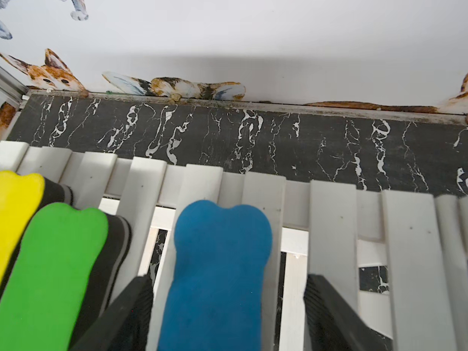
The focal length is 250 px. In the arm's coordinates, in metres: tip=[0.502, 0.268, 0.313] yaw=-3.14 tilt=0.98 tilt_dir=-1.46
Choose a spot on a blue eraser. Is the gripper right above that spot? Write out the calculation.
Blue eraser: at (219, 266)
Going straight down, the gripper lands at: (242, 290)
Offset right in the picture ~ -0.009 m
Offset up in the picture ~ 0.008 m
Picture right, in the arm's axes = (cos(yaw), sin(yaw)) = (cos(-3.14), sin(-3.14)) = (-1.000, -0.002)
Picture up, in the arm's axes = (-sin(yaw), cos(yaw)) = (0.002, -1.000)
Move = offset right * picture right + offset up * picture up = -0.009 * (-1.000, -0.002) + 0.008 * (0.002, -1.000) = (0.009, -0.008) m
New position = tip + move = (0.502, 0.268) + (0.009, -0.008) = (0.511, 0.260) m
Length of the move = sqrt(0.009**2 + (-0.008)**2) = 0.012 m
Lined up (within 0.02 m)? 0.012 < 0.02, so yes
